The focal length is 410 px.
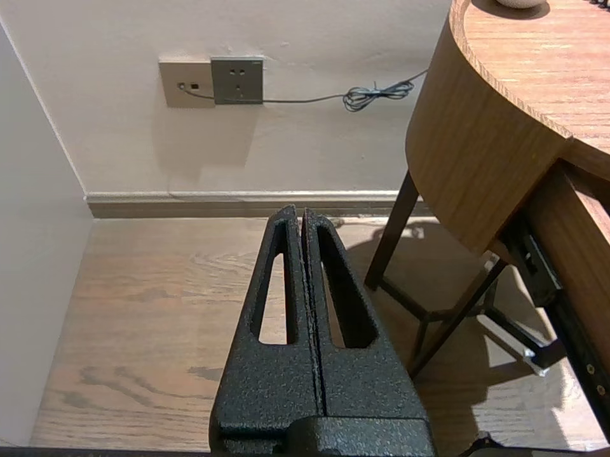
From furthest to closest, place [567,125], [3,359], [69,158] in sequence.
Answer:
1. [69,158]
2. [3,359]
3. [567,125]

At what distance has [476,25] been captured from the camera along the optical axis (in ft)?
1.317

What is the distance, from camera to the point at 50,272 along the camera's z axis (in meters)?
0.656

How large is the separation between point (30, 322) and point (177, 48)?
471 millimetres

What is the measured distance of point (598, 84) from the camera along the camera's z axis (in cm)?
36.0

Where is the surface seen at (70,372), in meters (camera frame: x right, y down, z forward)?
(-0.390, 0.241, 0.650)

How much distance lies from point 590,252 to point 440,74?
19.0cm

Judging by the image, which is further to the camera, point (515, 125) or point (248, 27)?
point (248, 27)

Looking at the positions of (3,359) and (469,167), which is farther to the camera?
(3,359)

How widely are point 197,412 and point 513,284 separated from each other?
64.8cm

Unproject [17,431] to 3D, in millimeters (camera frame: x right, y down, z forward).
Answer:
(-412, 291, 549)

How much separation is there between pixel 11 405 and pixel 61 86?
0.484 metres

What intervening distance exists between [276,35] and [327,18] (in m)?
0.076

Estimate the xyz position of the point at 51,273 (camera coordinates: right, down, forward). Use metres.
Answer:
(-0.428, 0.077, 0.660)

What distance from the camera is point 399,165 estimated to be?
2.799ft

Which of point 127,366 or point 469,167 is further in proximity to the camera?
point 127,366

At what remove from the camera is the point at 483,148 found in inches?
14.08

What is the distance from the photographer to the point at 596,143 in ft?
1.020

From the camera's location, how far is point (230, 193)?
2.810 feet

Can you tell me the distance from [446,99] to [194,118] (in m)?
0.456

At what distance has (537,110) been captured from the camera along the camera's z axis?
1.060 ft

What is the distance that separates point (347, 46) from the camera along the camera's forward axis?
2.098 ft

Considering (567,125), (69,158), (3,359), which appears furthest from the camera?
(69,158)
